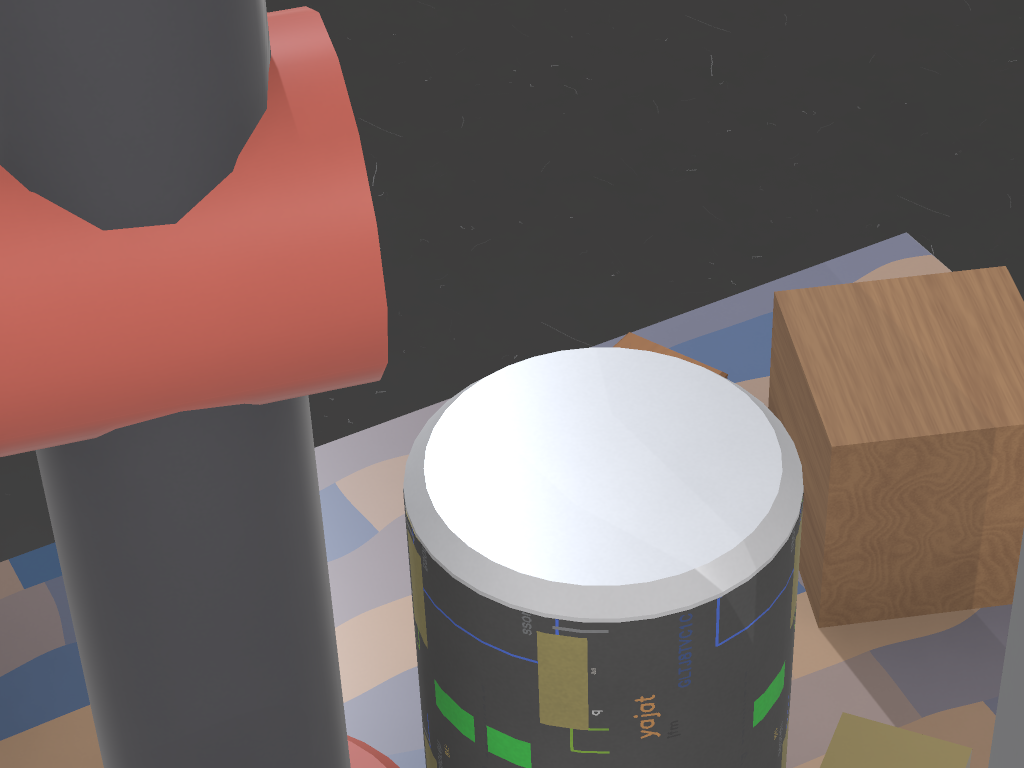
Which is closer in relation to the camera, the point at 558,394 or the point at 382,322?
the point at 382,322

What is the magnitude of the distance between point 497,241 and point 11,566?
60.40 inches

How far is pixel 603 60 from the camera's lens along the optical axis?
91.37 inches

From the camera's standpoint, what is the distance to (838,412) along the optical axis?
521 millimetres

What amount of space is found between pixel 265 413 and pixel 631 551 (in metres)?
0.08

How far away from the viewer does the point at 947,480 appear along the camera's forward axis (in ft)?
1.72

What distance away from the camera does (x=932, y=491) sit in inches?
20.68

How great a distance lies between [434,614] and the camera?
42.9 cm

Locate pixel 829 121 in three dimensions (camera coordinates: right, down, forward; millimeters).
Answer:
(302, -250, 2225)

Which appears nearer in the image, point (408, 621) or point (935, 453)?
point (935, 453)

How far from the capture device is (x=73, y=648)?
1.808ft

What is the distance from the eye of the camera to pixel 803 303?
552 mm

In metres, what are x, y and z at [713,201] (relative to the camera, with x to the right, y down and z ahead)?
(0.183, -0.166, 2.130)

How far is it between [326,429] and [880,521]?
139.4 cm

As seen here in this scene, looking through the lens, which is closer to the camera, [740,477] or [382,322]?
[382,322]

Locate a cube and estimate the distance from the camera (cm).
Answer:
[905,440], 51.4 cm

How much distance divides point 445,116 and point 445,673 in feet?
6.05

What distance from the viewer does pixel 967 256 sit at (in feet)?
6.74
